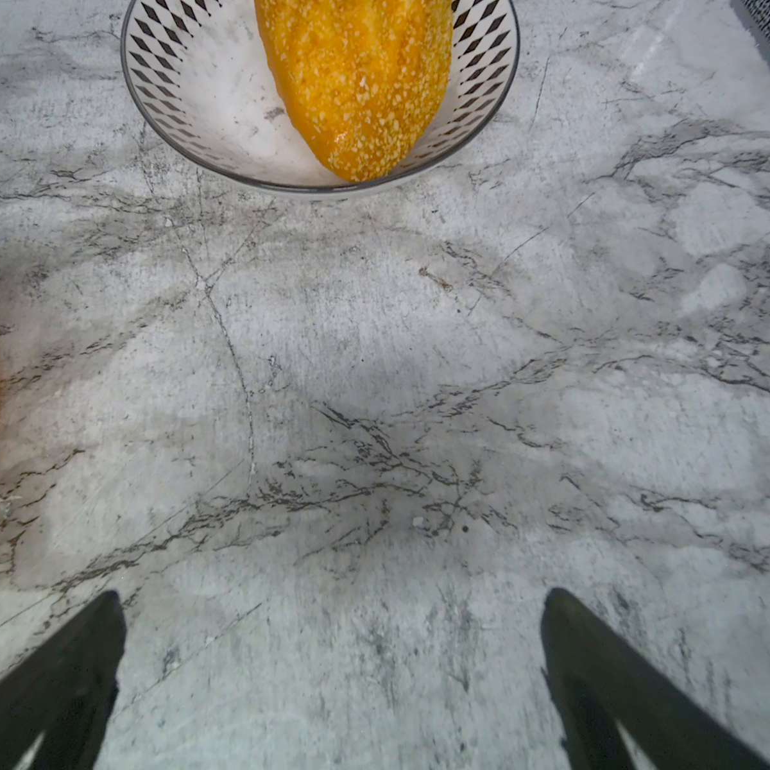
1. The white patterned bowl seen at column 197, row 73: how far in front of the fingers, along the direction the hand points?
Around 24.2 centimetres
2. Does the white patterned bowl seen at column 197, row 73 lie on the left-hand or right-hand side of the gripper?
Left
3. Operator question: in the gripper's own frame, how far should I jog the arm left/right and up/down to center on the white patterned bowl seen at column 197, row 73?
Left by 8.4 centimetres; up by 12.3 centimetres
